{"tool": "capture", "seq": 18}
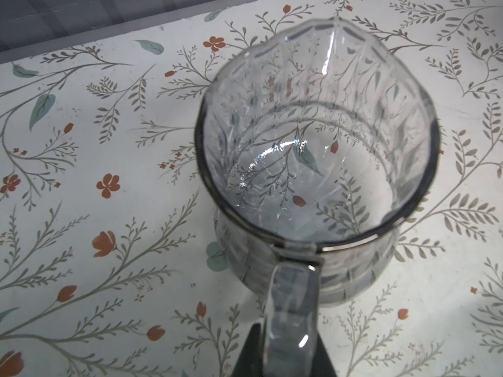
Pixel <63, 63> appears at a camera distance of 242 mm.
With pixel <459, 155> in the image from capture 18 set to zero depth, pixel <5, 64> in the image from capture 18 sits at 79 mm.
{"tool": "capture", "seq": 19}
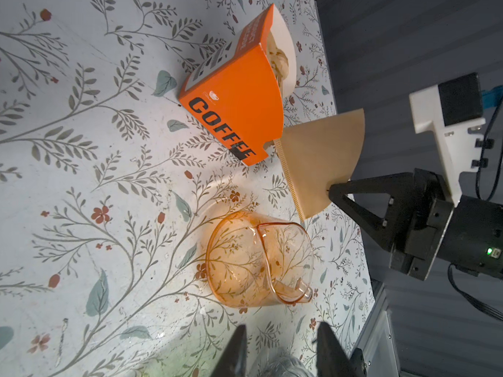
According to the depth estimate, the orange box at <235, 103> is 241 mm from the camera.
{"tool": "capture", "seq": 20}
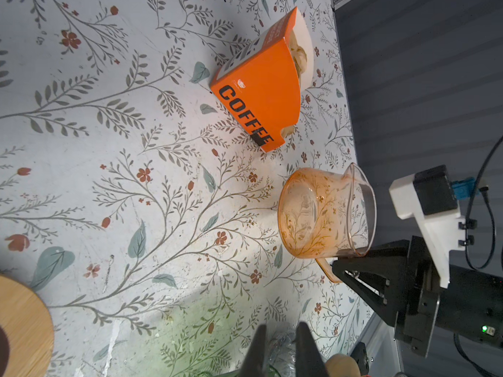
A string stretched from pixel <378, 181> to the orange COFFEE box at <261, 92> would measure 475 mm.
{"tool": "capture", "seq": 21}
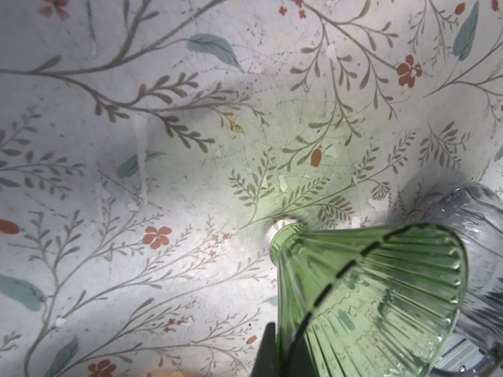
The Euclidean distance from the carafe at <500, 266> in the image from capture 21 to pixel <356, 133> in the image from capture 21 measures 109 mm.
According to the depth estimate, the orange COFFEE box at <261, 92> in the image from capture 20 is 277 mm from the camera.
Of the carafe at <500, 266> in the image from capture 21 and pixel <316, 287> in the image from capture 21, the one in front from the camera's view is pixel <316, 287> in the image from capture 21.
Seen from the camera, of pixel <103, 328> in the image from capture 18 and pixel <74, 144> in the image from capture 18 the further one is pixel <74, 144> in the image from capture 18.
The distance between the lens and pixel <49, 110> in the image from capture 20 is 211 mm.
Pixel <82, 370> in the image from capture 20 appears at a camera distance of 206 mm.
